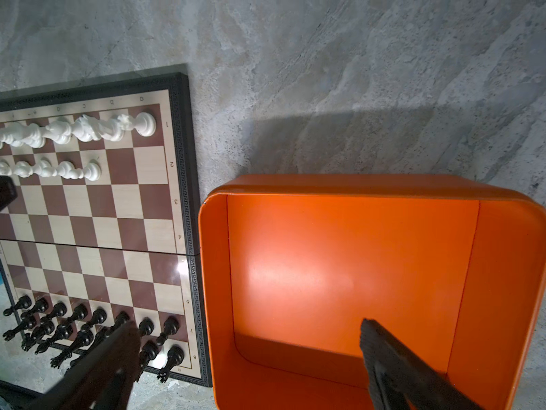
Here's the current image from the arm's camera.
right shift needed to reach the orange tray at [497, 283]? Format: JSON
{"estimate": true}

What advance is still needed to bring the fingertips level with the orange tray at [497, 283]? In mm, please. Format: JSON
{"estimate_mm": 39}

